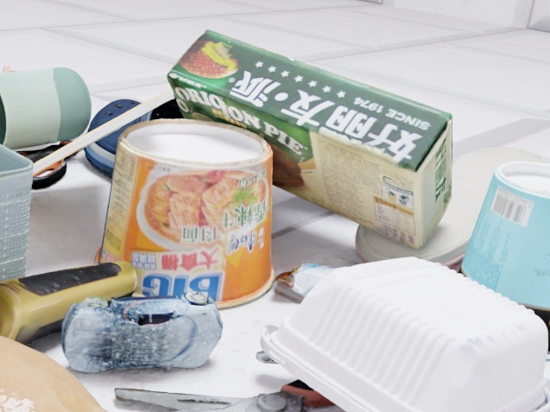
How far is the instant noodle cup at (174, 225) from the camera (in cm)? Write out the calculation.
Opposite edges: (218, 122), (219, 308)
Physical span ~ 14.9 cm
Span in pixels = sqrt((219 - 218)**2 + (308 - 122)**2) = 186 px
Focal length ~ 790 px
Distance from the camera = focal length * physical span / span in pixels = 790 * 14.9 / 186 = 63.3 cm
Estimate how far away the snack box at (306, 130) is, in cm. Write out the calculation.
Opposite edges: (168, 73), (452, 195)
Physical span ~ 26.1 cm
Span in pixels = sqrt((452 - 168)**2 + (195 - 73)**2) = 309 px
Distance from the camera = focal length * physical span / span in pixels = 790 * 26.1 / 309 = 66.7 cm
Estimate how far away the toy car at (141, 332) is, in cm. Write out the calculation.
Opposite edges: (61, 336), (222, 328)
Physical span ~ 10.3 cm
Span in pixels = sqrt((222 - 61)**2 + (336 - 328)**2) = 161 px
Distance from the camera = focal length * physical span / span in pixels = 790 * 10.3 / 161 = 50.5 cm
